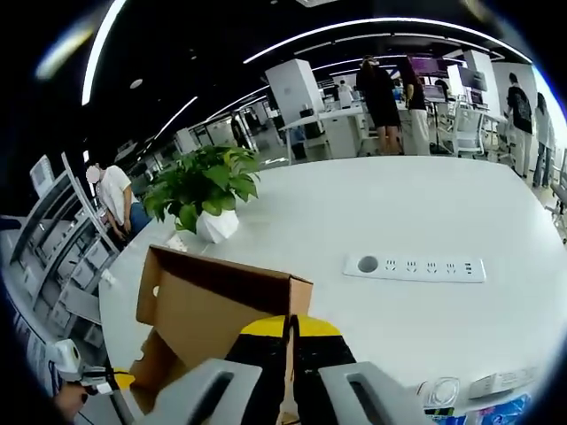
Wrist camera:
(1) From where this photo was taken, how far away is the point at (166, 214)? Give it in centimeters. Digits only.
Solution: 116.6
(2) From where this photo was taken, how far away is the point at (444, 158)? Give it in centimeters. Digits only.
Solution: 54.5
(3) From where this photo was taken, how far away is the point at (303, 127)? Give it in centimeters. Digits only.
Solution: 392.1
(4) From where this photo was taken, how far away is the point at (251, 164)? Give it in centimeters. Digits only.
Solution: 50.7
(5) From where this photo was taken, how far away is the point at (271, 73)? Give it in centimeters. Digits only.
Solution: 389.7
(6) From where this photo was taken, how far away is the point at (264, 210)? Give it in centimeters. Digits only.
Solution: 65.4
